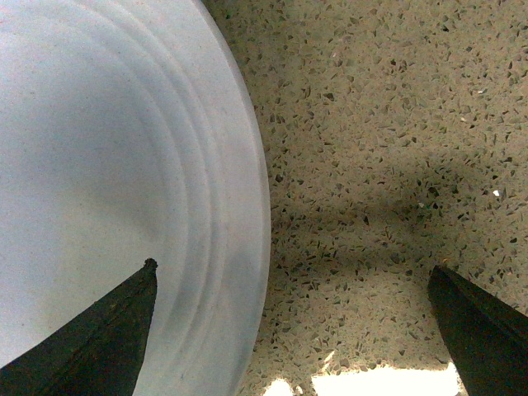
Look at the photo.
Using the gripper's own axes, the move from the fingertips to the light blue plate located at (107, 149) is 6.2cm to the left, 2.9cm up and 3.1cm forward.
